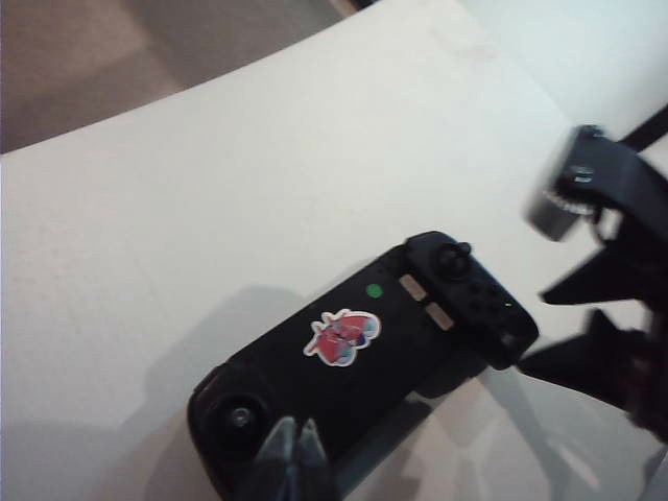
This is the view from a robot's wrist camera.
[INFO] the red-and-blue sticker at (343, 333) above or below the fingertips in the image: above
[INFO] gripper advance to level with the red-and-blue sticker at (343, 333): 17cm
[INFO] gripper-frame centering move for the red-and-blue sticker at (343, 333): 1cm right, then 11cm down
